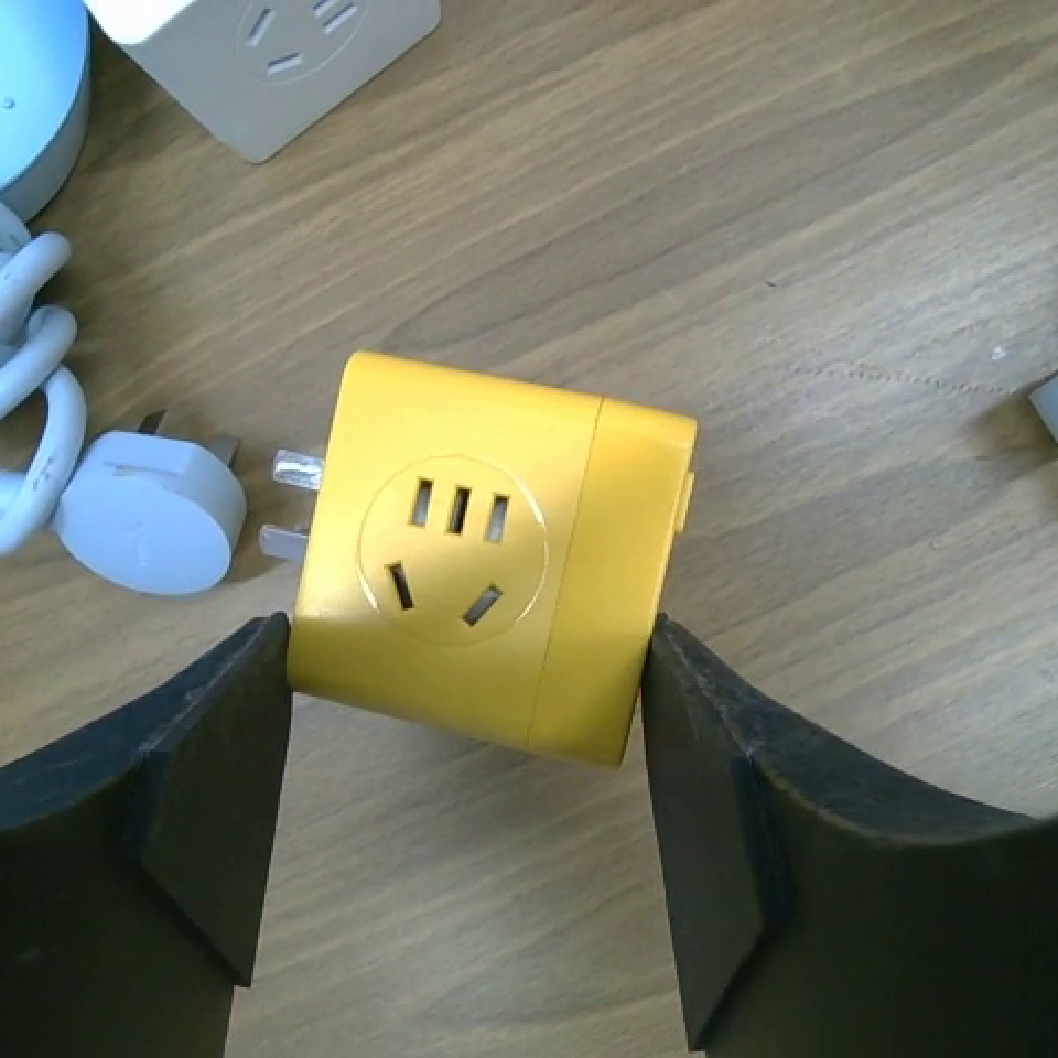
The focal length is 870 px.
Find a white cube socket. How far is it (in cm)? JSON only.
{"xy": [256, 67], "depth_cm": 17.1}
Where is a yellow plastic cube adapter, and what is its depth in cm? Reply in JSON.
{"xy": [501, 516], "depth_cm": 13.7}
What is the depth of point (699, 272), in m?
0.191
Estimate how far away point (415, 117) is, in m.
0.199
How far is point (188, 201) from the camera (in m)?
0.207
